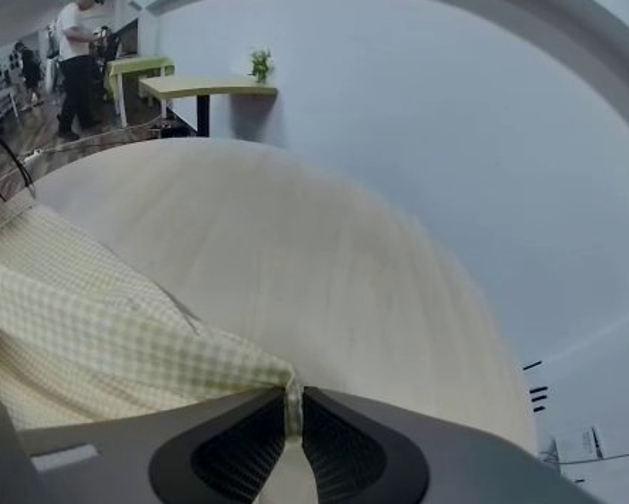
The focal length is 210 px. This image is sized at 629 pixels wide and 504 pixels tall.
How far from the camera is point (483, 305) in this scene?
312mm

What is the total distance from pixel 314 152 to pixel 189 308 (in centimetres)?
105.2

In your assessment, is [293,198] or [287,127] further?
[287,127]

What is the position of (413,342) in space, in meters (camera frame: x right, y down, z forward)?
(0.113, 0.098, 0.216)

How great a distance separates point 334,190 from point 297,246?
169mm

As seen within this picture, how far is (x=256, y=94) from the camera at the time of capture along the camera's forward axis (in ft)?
3.852

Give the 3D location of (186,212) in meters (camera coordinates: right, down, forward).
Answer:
(-0.159, -0.054, 0.246)

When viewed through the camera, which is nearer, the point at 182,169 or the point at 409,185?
the point at 182,169

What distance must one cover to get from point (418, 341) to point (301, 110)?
3.762 ft

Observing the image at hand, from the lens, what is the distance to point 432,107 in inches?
24.82

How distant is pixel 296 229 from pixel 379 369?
19.1 centimetres

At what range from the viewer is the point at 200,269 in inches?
7.82

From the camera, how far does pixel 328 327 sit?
0.650ft

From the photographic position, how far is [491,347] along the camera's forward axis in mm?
255

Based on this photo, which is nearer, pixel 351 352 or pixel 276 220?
pixel 351 352

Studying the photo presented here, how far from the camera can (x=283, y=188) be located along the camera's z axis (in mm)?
338

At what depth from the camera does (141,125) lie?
6.676 feet

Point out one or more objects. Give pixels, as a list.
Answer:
- pants (83, 332)
